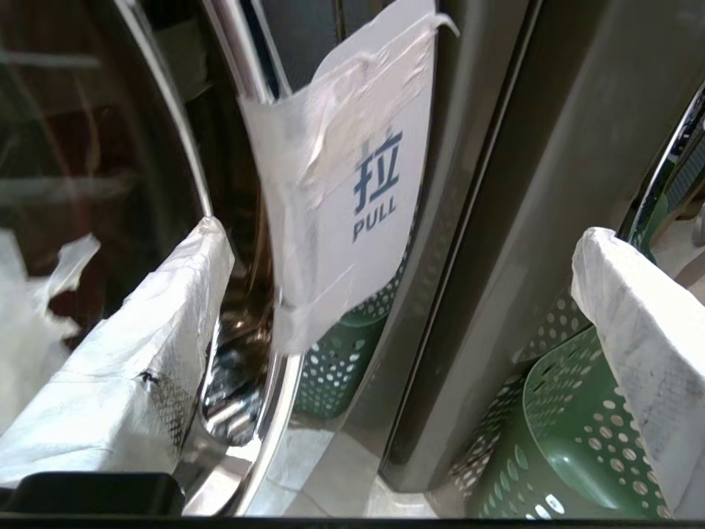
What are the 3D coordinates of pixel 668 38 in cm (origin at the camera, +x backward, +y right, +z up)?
(-22.5, 15.0, 10.7)

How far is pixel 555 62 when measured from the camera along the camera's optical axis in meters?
0.21

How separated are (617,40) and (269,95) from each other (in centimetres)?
18.1

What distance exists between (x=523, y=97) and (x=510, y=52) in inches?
0.94

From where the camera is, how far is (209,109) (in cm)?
14.6

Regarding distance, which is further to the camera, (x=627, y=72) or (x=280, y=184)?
(x=627, y=72)

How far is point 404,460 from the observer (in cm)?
50.0

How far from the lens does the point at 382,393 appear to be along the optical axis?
1.304ft

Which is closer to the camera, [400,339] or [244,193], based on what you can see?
[244,193]

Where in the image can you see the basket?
(566, 411)

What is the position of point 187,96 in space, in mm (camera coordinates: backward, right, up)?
(-142, -49, 50)

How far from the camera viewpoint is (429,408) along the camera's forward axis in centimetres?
42.6

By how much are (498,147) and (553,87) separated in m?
0.04

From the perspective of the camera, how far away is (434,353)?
36.7 centimetres

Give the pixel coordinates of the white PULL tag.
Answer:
[360,183]

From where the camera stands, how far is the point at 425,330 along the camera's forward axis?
0.34m

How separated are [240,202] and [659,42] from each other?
0.689 feet

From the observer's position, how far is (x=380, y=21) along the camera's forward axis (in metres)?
0.13

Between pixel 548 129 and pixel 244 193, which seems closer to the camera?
pixel 244 193
